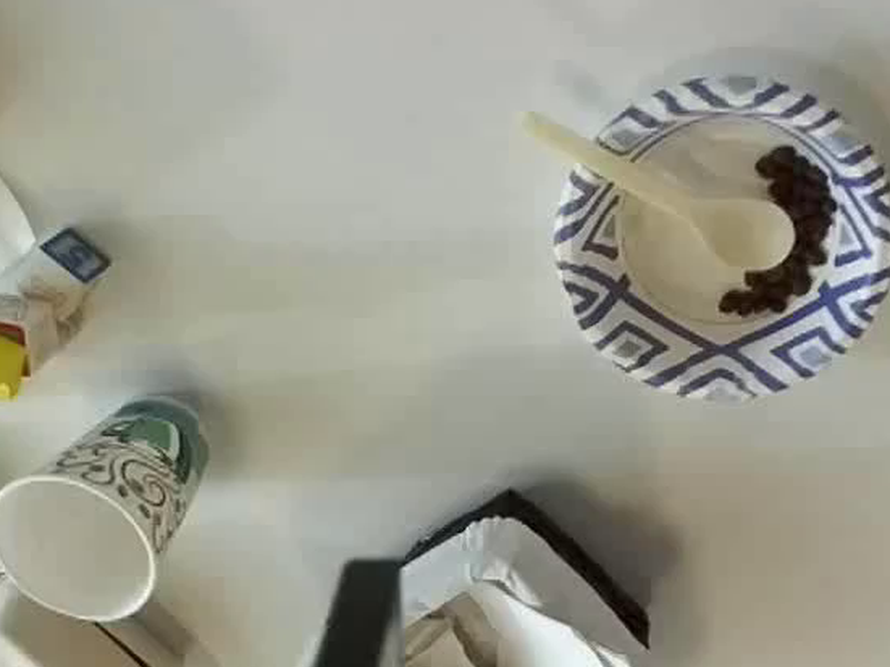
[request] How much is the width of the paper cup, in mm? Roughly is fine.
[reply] 76
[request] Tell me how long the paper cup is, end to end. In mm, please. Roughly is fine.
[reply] 120
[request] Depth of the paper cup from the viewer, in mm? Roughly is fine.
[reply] 607
